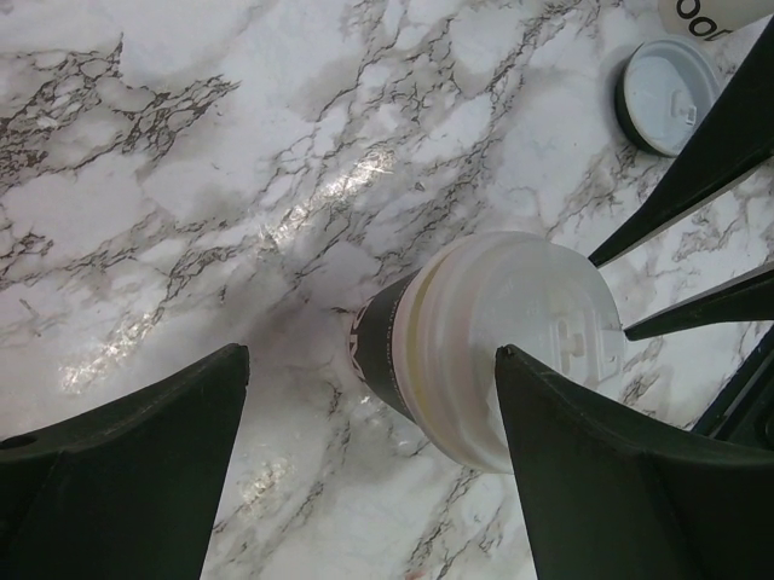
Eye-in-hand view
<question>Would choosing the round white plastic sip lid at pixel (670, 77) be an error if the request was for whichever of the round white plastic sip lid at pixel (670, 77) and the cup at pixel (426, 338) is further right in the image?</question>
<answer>no</answer>
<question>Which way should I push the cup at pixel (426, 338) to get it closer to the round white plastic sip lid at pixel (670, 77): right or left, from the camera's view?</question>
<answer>right</answer>
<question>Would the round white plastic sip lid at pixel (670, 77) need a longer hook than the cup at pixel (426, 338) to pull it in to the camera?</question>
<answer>yes</answer>
